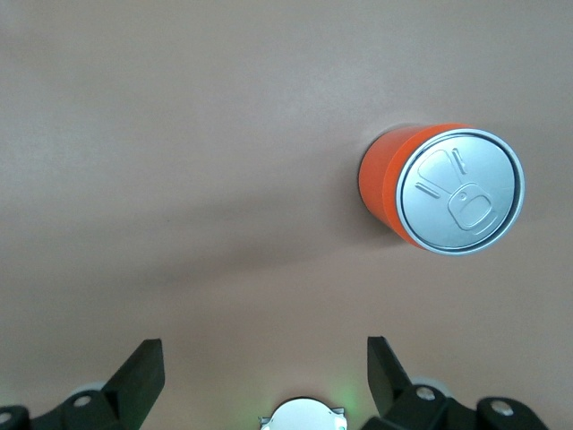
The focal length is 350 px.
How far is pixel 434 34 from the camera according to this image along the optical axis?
0.575 m

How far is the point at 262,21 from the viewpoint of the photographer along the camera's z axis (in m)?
0.574

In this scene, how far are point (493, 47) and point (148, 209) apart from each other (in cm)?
67.2

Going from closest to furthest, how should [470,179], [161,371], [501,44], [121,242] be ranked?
[161,371] → [470,179] → [501,44] → [121,242]

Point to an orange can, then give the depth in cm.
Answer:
[443,189], 43.3 cm

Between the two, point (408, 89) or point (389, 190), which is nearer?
point (389, 190)

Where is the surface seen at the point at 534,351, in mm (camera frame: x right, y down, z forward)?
(508, 279, 709)

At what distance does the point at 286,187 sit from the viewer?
2.093ft

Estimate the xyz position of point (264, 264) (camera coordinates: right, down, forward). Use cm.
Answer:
(-4.7, 9.4, 67.4)

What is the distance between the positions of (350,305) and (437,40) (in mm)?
502

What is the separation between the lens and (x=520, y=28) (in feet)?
1.874

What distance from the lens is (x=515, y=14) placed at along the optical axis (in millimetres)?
567

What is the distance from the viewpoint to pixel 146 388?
139 mm

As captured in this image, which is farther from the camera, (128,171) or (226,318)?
(226,318)

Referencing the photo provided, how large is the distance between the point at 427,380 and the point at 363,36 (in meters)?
0.687

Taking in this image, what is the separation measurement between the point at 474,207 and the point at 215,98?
1.456 feet

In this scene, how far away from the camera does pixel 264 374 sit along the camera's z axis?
730mm

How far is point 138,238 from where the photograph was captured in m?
0.664
